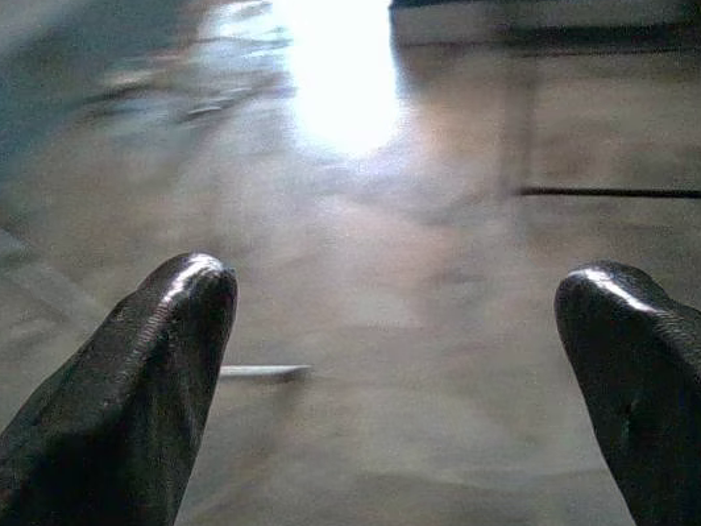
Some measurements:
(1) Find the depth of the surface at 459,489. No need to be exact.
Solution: From the look of it, the surface at 459,489 is 82 cm from the camera.
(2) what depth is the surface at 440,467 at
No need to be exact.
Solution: From where the picture was taken, the surface at 440,467 is about 83 cm away.
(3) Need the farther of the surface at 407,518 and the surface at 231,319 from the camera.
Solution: Ranking the surface at 407,518 and the surface at 231,319 by depth, the farther comes out as the surface at 407,518.
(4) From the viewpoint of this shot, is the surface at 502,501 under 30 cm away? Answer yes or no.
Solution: no
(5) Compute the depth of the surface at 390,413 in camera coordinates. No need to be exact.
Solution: The surface at 390,413 appears at a camera distance of 89 cm.
